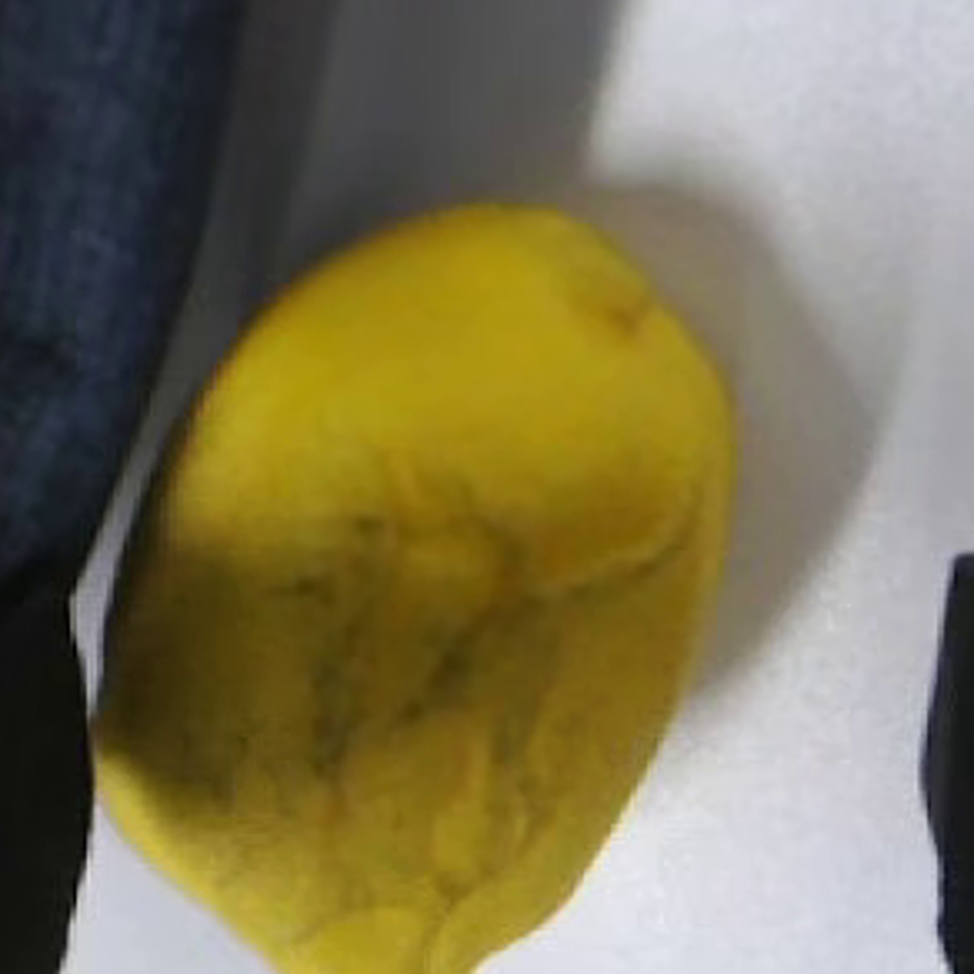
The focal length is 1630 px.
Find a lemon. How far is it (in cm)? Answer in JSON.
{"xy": [418, 582], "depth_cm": 12.0}
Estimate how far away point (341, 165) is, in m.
0.161
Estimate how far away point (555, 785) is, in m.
0.126
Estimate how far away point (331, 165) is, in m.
0.161
